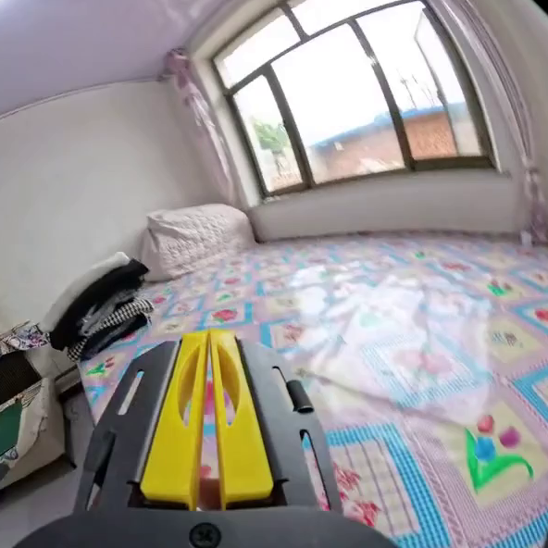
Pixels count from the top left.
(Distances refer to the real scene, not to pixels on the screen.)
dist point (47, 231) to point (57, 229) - 0.1 m
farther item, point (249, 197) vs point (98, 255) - point (249, 197)
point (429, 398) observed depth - 0.5 m
